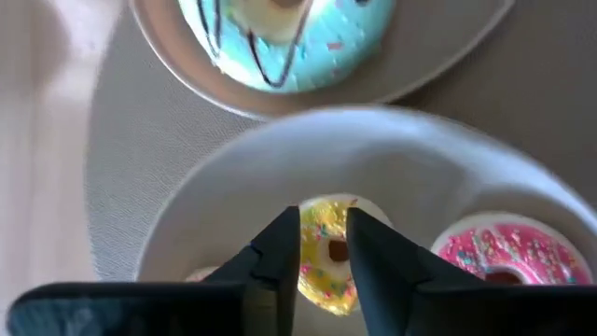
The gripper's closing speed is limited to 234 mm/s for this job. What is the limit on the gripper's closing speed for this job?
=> 234 mm/s
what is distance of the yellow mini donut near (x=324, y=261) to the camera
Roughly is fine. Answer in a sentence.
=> The yellow mini donut near (x=324, y=261) appears at a camera distance of 119 millimetres.
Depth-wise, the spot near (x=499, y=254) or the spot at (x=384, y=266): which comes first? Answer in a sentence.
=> Depth-wise, of the spot near (x=499, y=254) and the spot at (x=384, y=266), the nearer is the spot at (x=384, y=266).
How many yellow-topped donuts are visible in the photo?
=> There is one yellow-topped donut.
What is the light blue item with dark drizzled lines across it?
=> It is a donut with light blue icing.
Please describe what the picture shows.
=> A black gripper is positioned above a white dish holding small donuts, including a yellow one and a pink one, while a light blue donut with dark drizzle rests on another dish behind it.
